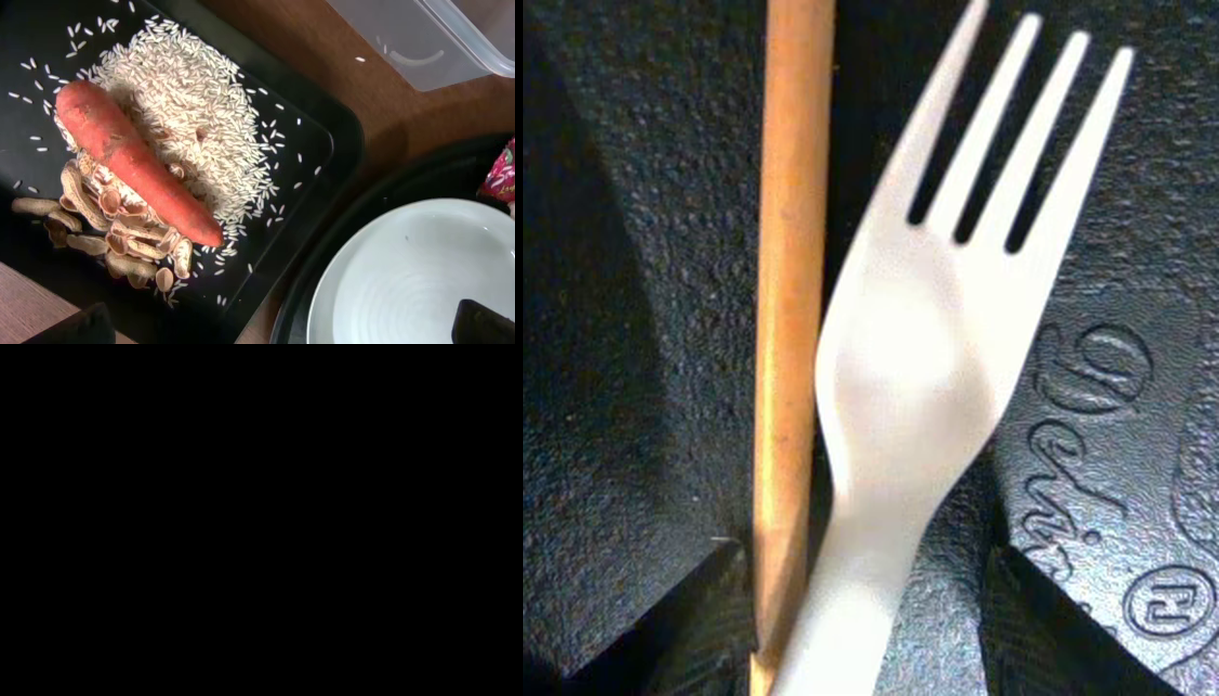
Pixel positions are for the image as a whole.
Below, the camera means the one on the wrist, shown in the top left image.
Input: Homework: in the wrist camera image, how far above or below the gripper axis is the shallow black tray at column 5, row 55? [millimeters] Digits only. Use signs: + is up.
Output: +55
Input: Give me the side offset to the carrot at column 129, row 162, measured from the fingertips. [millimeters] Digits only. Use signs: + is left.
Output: +91
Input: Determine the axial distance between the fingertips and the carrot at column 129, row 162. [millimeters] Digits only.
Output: 122
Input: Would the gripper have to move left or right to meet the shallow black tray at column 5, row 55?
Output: left
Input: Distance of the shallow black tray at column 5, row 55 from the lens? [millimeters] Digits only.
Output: 227
